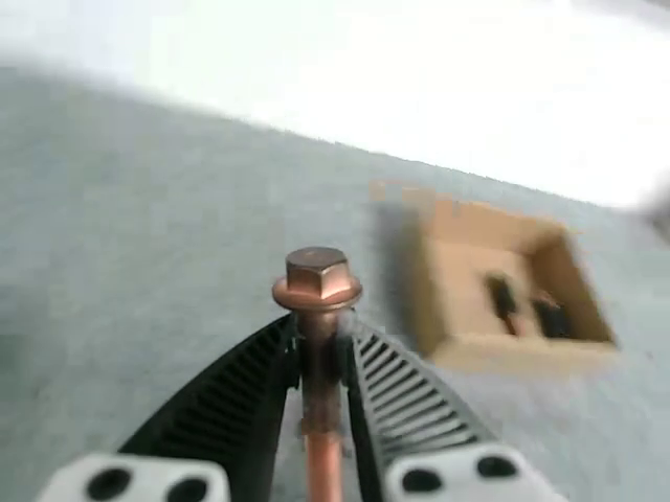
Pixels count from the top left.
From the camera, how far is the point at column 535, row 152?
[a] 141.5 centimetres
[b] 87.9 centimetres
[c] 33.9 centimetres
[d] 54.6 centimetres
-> d
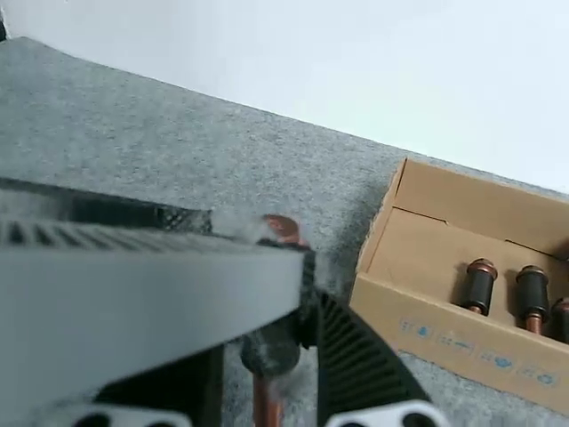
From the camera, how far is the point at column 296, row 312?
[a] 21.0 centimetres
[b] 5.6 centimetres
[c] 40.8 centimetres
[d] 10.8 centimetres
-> d
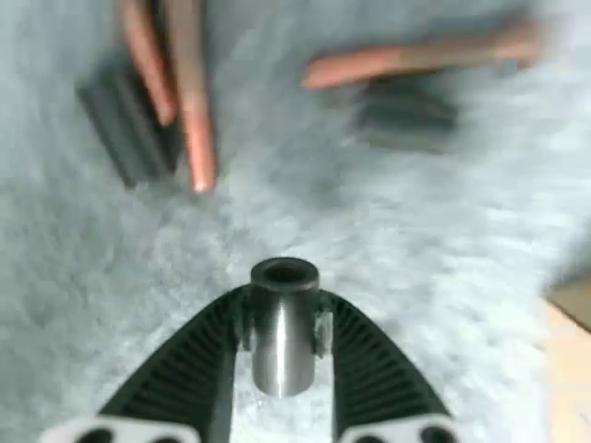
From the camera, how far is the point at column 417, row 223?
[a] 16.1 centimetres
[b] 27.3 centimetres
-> a
